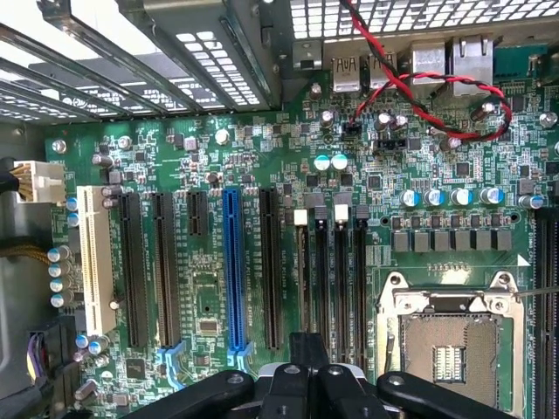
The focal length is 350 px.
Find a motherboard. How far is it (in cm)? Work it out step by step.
Pixel: (224, 233)
Edge pixels: (55, 244), (550, 244)
Size in pixels = 550 - 55 = 495 px
Actual size ≈ 28.0 cm
Depth = focal length · actual size / size in pixels = 350 · 28.0 / 495 = 19.8 cm
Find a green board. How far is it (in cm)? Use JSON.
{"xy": [274, 147], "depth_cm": 19.2}
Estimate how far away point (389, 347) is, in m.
0.191
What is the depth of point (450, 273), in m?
0.186
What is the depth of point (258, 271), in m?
0.197
